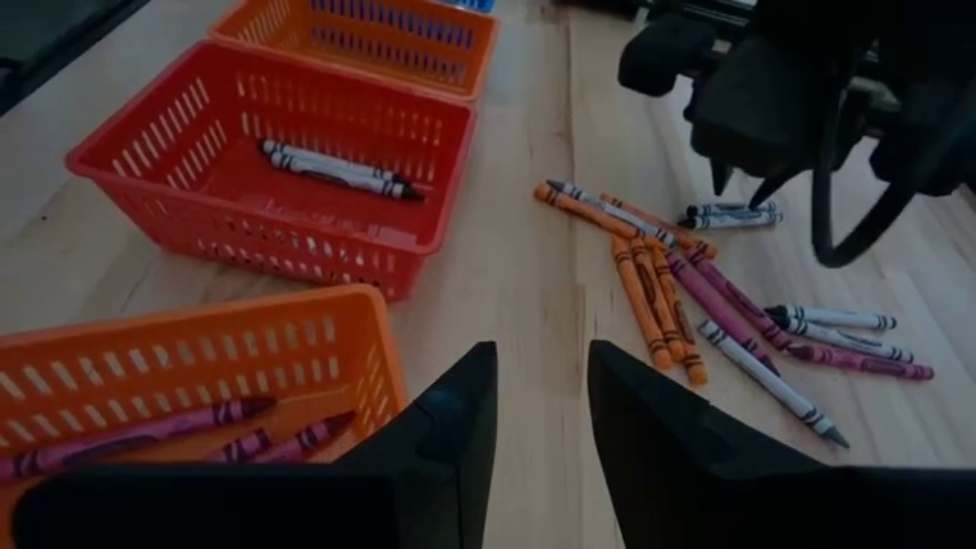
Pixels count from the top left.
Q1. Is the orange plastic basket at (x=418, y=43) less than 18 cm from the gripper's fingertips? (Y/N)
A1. N

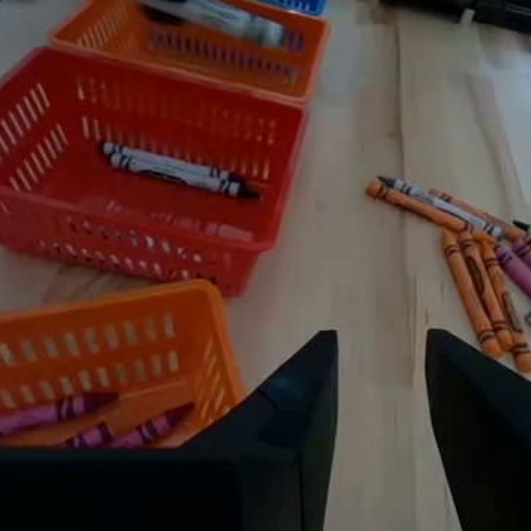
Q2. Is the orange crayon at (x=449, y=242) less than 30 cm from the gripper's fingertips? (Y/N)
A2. Y

